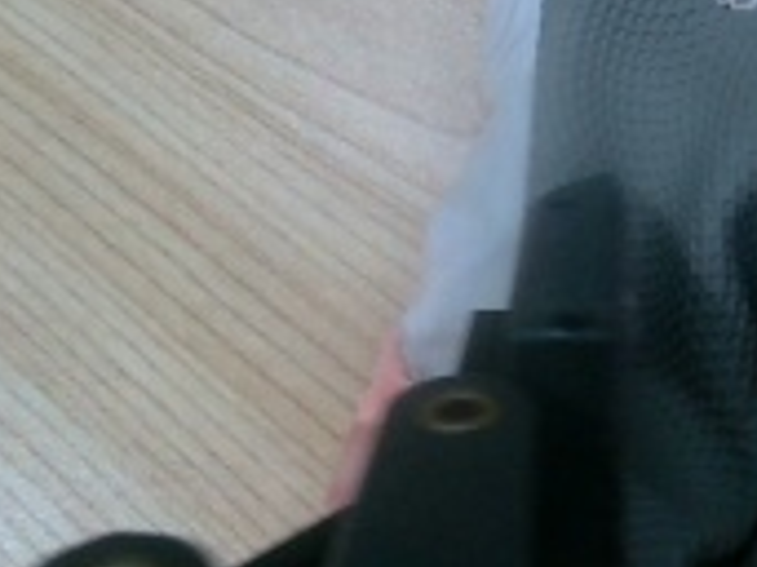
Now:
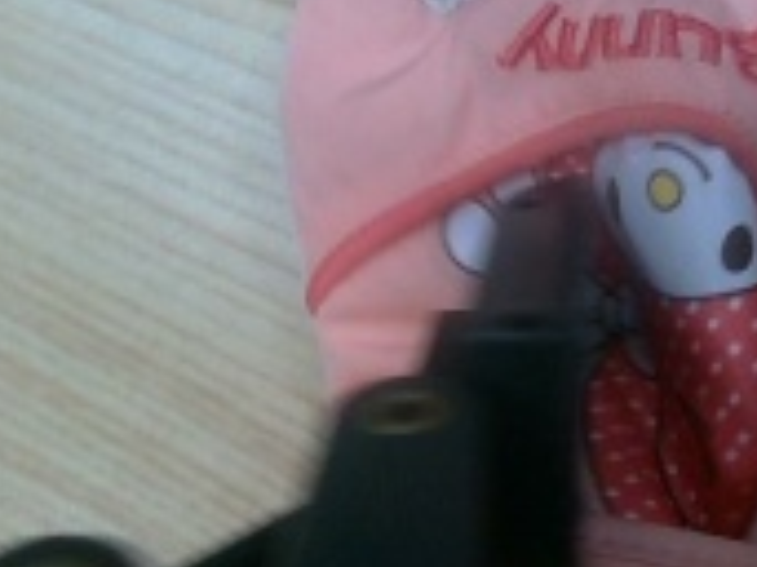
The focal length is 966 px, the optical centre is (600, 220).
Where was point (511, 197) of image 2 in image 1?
moved
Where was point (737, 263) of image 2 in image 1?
moved
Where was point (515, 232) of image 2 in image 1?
on the gripper
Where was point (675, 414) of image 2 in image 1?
moved
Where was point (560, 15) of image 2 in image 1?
moved
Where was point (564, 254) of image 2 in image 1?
on the gripper
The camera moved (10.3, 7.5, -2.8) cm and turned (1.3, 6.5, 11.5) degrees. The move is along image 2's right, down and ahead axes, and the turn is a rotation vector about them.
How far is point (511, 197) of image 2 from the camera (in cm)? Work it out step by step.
Match in image 1: it moved, so can't triangulate
Depth by eye ≈ 9.4 cm
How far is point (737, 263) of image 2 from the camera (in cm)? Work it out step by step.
Match in image 1: it moved, so can't triangulate
Depth by eye ≈ 9.4 cm
